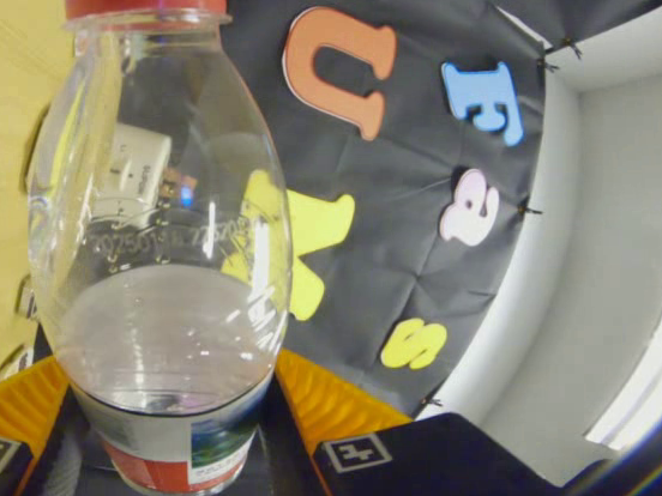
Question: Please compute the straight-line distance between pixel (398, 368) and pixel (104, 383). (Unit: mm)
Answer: 1259

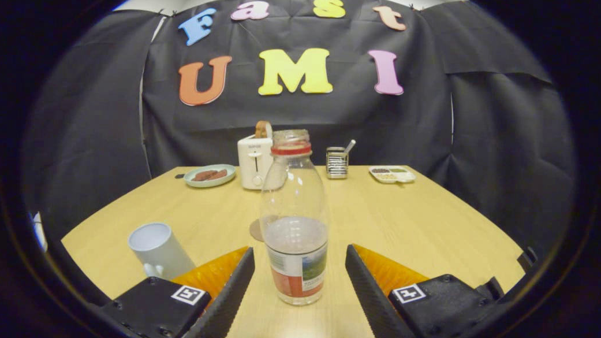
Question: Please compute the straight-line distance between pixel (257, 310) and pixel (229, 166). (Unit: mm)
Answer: 629

